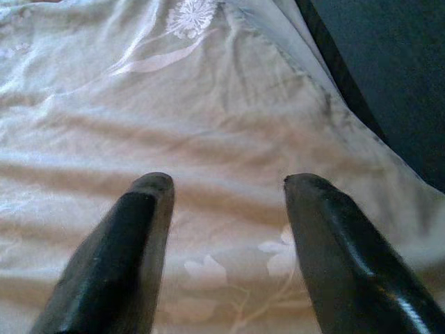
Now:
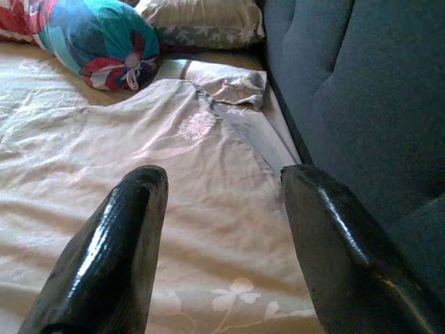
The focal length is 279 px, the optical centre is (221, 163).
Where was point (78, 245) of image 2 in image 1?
on the gripper
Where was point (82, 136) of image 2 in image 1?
[34, 51]
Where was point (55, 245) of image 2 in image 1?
[37, 210]
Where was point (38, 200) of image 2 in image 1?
[0, 151]
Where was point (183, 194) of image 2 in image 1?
[193, 118]
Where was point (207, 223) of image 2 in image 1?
[235, 155]
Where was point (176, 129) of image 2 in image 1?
[164, 24]
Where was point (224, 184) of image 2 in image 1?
[246, 97]
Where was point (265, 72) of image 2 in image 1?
out of view
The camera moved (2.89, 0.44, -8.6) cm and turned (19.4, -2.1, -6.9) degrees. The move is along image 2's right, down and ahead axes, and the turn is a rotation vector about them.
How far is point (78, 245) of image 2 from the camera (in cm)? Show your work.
In image 1: it moves with the camera, so can't triangulate
Depth: about 6.1 cm
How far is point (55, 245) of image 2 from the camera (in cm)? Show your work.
In image 1: (37, 210)
Lens distortion: small
With the camera's turn undone = (37, 210) rotated by (-19.4, 2.1, 6.9) degrees = (22, 289)
Disparity in y = 289 - 245 = 44 px
Pixels from centre = 289 - 163 = 126 px
Depth = (focal length * move down - pixels from centre * move ahead) / disparity = (279 * 0.44 - 126 * (-8.6)) / 44 = (122.76 - (-1083.6)) / 44 = 1206.36 / 44 = 27.4 cm
